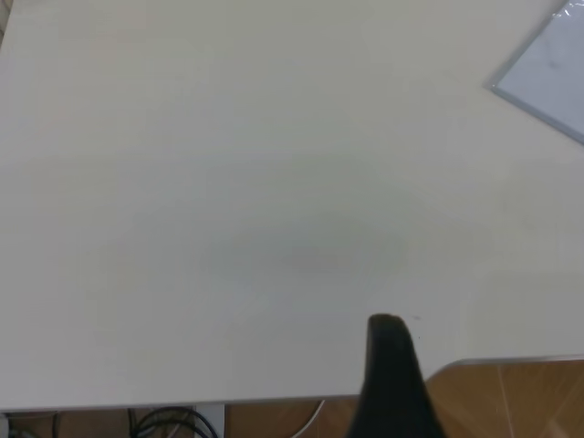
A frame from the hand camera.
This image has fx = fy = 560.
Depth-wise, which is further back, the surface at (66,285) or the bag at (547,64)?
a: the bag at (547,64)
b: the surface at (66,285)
a: the bag at (547,64)
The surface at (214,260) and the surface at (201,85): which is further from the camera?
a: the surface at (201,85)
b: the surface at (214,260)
a: the surface at (201,85)
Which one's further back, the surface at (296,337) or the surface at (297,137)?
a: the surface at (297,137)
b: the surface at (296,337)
a: the surface at (297,137)
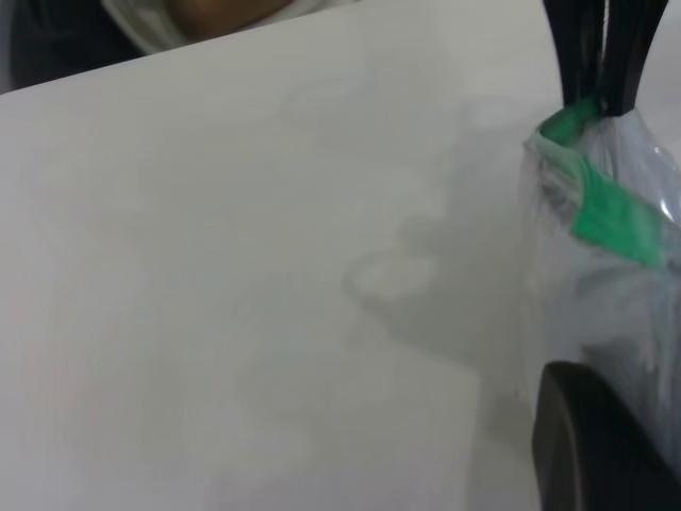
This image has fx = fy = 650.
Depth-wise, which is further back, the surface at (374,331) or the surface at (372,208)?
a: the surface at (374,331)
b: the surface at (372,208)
b: the surface at (372,208)
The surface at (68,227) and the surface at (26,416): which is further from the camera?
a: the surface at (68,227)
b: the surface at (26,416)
a: the surface at (68,227)
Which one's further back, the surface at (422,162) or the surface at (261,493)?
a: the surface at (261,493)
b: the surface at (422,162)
b: the surface at (422,162)
